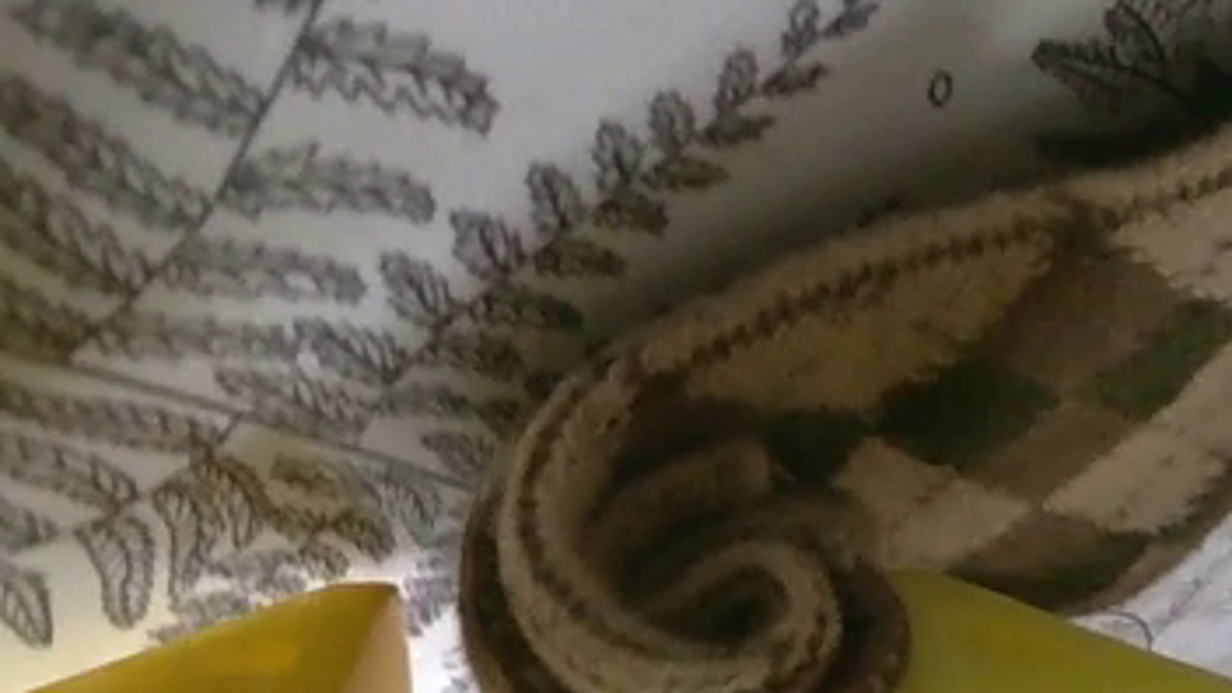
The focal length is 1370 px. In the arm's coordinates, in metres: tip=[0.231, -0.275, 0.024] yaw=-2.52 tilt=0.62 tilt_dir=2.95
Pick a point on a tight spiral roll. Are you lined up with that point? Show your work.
Tight spiral roll: pixel (680, 621)
Spot straight below the gripper: (629, 644)
Error right in the image ≈ 0.002 m
Error up in the image ≈ 0.011 m
Image right, in the arm's axes = (cos(yaw), sin(yaw)) = (cos(-2.52), sin(-2.52)) = (-0.813, -0.582)
Image up, in the arm's axes = (-sin(yaw), cos(yaw)) = (0.582, -0.813)
Move = error right * image right + error up * image up = 0.002 * (-0.813, -0.582) + 0.011 * (0.582, -0.813) = (0.005, -0.010) m
Goal = tip + move = (0.231, -0.275) + (0.005, -0.010) = (0.236, -0.285) m
Distance to move = sqrt(0.005^2 + (-0.010)^2) = 0.011 m
Lined up (within 0.02 m)? 0.011 < 0.02, so yes
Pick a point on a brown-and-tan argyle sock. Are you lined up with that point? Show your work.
Brown-and-tan argyle sock: pixel (1153, 302)
Spot straight below the gripper: (629, 644)
Error right in the image ≈ 0.038 m
Error up in the image ≈ 0.017 m
Image right, in the arm's axes = (cos(yaw), sin(yaw)) = (cos(-2.52), sin(-2.52)) = (-0.813, -0.582)
Image up, in the arm's axes = (-sin(yaw), cos(yaw)) = (0.582, -0.813)
Move = error right * image right + error up * image up = 0.038 * (-0.813, -0.582) + 0.017 * (0.582, -0.813) = (-0.021, -0.036) m
Goal = tip + move = (0.231, -0.275) + (-0.021, -0.036) = (0.210, -0.311) m
Distance to move = sqrt((-0.021)^2 + (-0.036)^2) = 0.042 m
Lined up (within 0.02 m)? 0.042 >= 0.02, so no
